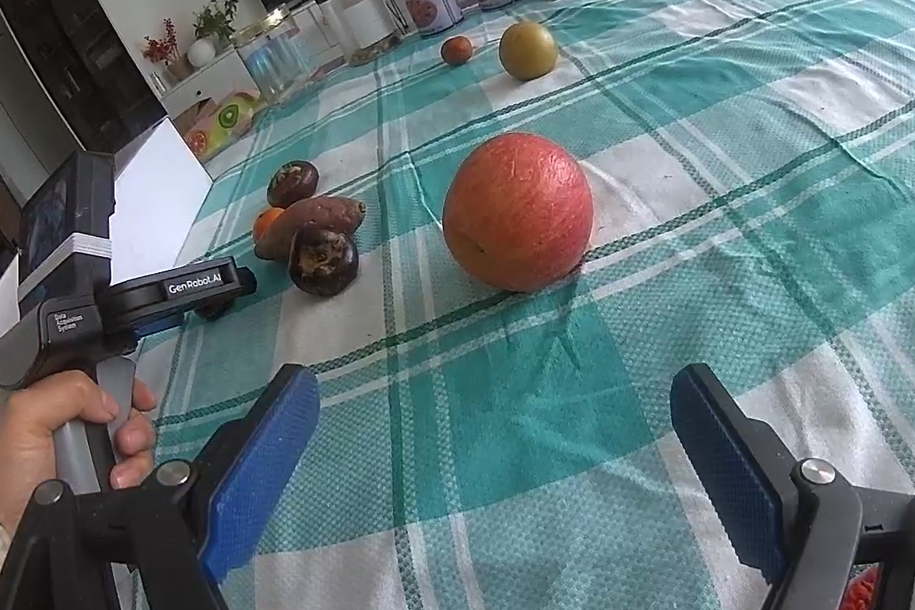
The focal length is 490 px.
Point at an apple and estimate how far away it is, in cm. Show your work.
Location: (517, 206)
Opposite edges: (494, 287), (544, 139)
Size in pixels = √((544 - 494)² + (287 - 139)²) = 156 px
Actual size ≈ 6.7 cm
Distance from the camera = focal length · actual size / size in pixels = 490 · 6.7 / 156 = 21.0 cm
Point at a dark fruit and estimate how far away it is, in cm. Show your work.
Location: (322, 257)
Opposite edges: (315, 294), (331, 230)
Size in pixels = √((331 - 315)² + (294 - 230)²) = 66 px
Actual size ≈ 3.9 cm
Distance from the camera = focal length · actual size / size in pixels = 490 · 3.9 / 66 = 29.0 cm
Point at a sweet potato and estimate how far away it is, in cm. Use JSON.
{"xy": [335, 214], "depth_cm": 29.4}
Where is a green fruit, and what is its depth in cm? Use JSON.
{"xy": [526, 51], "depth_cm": 37.6}
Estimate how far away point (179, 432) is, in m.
0.239
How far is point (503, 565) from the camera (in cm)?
14.0
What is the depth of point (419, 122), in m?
0.411
